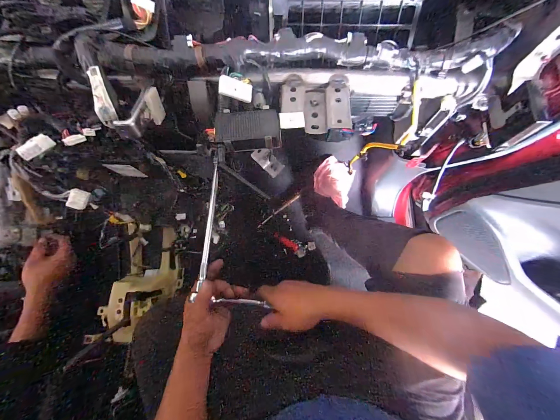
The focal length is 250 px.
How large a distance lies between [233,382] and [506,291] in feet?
3.209

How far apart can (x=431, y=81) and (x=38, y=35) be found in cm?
56.0

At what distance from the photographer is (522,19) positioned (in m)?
0.326

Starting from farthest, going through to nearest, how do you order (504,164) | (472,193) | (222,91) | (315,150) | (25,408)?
(315,150) → (472,193) → (504,164) → (25,408) → (222,91)

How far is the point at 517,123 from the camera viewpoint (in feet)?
1.127

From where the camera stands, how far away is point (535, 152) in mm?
476

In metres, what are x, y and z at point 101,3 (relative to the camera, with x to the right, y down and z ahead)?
(-0.263, -0.304, 0.364)

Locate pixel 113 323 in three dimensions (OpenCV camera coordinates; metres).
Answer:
(-0.349, 0.240, 0.520)

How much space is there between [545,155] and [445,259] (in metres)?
0.289

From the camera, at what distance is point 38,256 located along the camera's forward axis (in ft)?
1.664

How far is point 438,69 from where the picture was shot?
0.353 m

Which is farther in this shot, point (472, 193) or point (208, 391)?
point (472, 193)

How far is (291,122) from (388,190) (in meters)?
0.618

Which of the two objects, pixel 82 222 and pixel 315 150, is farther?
pixel 315 150

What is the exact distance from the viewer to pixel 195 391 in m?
0.379

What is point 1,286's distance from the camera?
602 mm

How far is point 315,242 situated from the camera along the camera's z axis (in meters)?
0.859

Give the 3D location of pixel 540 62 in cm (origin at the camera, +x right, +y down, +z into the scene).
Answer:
(35.9, -20.3, 34.0)

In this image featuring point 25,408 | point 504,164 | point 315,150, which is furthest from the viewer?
point 315,150

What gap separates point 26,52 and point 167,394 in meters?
0.521

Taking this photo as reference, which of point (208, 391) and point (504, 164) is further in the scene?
point (504, 164)

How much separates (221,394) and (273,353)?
4.10 inches

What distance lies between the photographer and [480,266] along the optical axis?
74.7 cm
